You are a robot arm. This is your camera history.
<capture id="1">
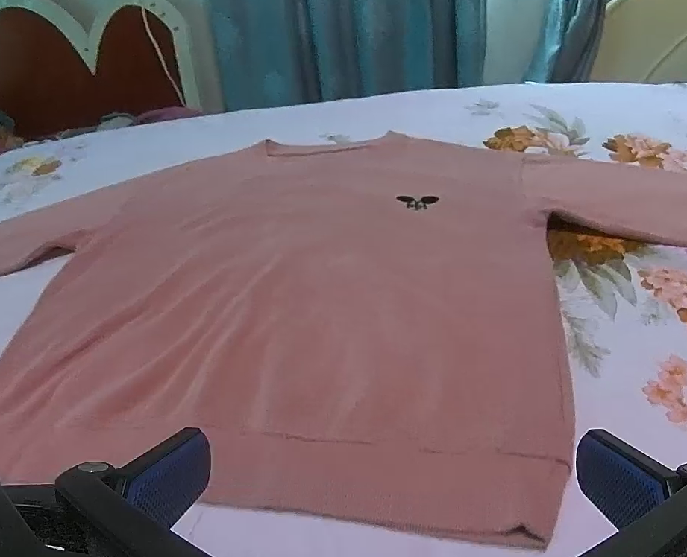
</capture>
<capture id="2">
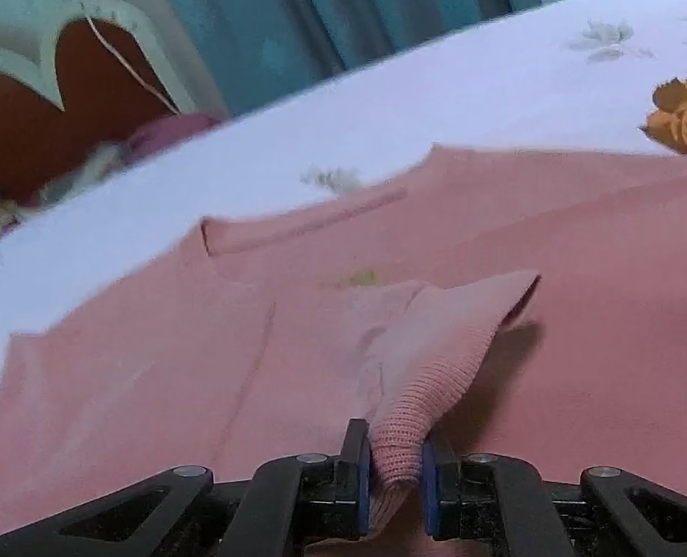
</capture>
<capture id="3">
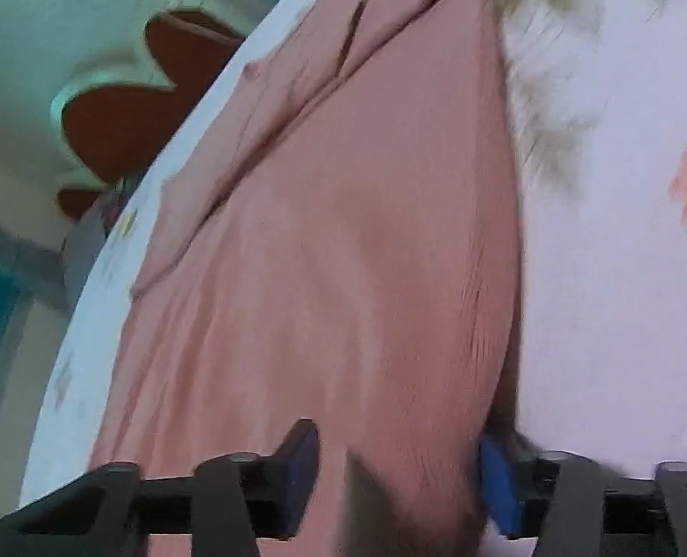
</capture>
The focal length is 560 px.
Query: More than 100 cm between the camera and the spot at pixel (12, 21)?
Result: yes
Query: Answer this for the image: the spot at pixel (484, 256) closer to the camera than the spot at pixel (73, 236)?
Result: yes
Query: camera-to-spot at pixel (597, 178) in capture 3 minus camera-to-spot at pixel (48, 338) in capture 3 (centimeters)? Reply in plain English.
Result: Approximately -202.7 cm.
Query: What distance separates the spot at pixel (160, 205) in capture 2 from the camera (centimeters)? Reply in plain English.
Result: 47.0 cm or so.
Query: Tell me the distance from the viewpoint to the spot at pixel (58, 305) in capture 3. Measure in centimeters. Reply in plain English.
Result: Around 225.8 cm.
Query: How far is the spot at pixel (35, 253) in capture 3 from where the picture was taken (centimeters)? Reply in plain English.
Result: The camera is 224.0 cm from the spot at pixel (35, 253) in capture 3.
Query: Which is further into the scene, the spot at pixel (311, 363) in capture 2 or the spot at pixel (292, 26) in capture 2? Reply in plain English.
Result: It's the spot at pixel (292, 26) in capture 2.
